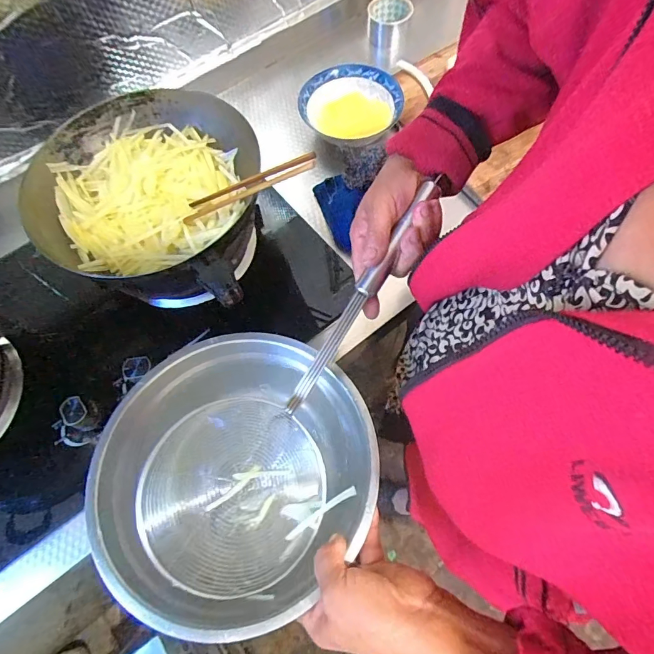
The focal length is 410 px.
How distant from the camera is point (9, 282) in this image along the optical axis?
654mm

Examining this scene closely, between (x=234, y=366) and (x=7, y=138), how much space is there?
1.926 ft

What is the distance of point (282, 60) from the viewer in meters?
0.834

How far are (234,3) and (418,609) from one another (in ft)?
2.969

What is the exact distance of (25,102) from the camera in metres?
0.637

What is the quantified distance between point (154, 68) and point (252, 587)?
80.9 centimetres

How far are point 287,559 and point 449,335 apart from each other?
23.4cm

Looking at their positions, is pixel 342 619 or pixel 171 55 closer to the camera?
pixel 342 619

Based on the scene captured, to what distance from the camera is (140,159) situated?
559 mm

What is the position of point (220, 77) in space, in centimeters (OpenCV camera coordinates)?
(-20.7, -48.3, 78.8)

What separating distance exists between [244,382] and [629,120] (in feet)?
1.229

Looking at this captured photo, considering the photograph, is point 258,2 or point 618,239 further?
point 258,2

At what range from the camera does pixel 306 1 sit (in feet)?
2.678

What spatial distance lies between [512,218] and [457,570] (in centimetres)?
34.3

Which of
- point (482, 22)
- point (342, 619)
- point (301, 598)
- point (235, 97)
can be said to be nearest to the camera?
point (342, 619)

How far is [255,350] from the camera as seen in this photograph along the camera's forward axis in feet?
1.425

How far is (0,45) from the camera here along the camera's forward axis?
0.574 m

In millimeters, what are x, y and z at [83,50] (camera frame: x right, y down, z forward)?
(-380, -431, 634)

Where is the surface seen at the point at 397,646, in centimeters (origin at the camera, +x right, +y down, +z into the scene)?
(4.4, 19.9, 25.3)

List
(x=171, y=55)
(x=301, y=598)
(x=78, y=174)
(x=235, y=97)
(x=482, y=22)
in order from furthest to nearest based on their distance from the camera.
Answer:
(x=235, y=97), (x=171, y=55), (x=78, y=174), (x=482, y=22), (x=301, y=598)

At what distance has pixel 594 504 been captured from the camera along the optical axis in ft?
0.566

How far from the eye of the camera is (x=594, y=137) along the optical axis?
0.706 ft
